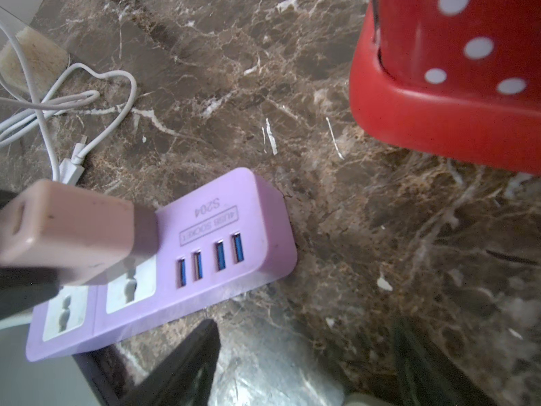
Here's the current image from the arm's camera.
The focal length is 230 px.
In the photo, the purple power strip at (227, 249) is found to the left of the gripper.
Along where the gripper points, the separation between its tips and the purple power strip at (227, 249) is 0.8in.
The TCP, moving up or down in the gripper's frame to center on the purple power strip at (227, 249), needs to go 0.9in up.
